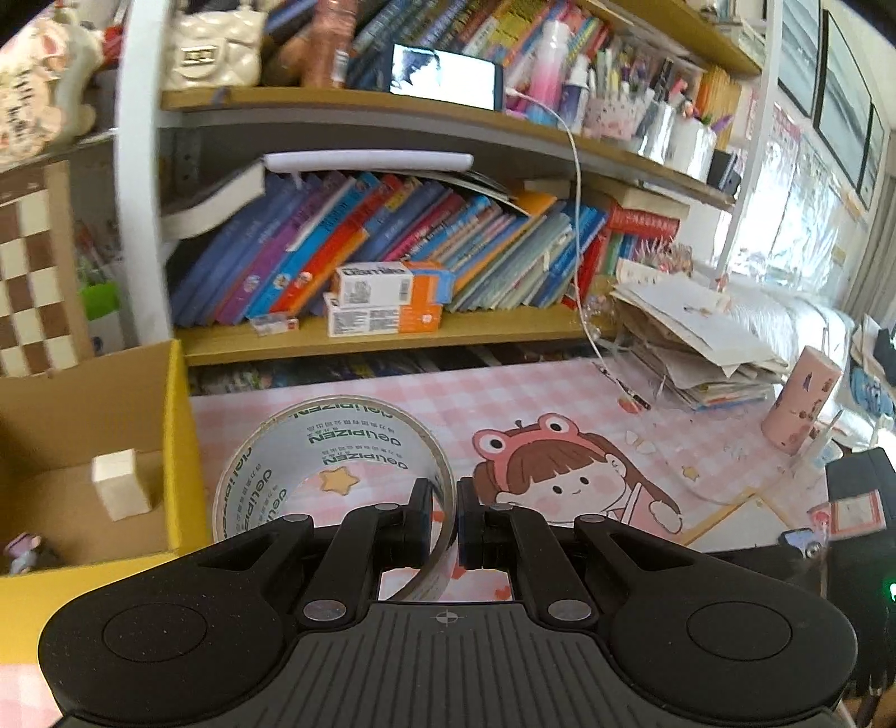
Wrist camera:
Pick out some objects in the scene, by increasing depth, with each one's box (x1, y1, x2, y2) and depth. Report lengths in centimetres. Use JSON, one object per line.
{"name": "white cube", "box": [92, 449, 151, 521], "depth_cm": 24.6}
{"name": "book", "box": [161, 161, 265, 240], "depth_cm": 35.9}
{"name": "smartphone", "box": [376, 44, 505, 111], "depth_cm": 37.4}
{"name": "pink bottle", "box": [526, 21, 571, 127], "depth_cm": 41.6}
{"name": "book", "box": [175, 176, 297, 328], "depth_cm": 43.5}
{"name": "book", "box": [170, 175, 287, 323], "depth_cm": 43.5}
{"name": "book", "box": [195, 183, 306, 325], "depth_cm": 44.2}
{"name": "book", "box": [246, 173, 378, 319], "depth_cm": 45.6}
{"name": "book", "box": [216, 172, 346, 324], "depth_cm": 46.2}
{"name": "book", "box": [271, 175, 402, 315], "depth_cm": 48.6}
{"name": "paper stack", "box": [612, 262, 788, 409], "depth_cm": 48.7}
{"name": "book", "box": [383, 190, 465, 262], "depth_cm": 51.0}
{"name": "book", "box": [357, 181, 444, 261], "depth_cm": 51.1}
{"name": "orange and white box", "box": [324, 292, 442, 337], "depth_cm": 52.7}
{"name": "book", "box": [455, 190, 556, 291], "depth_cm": 56.9}

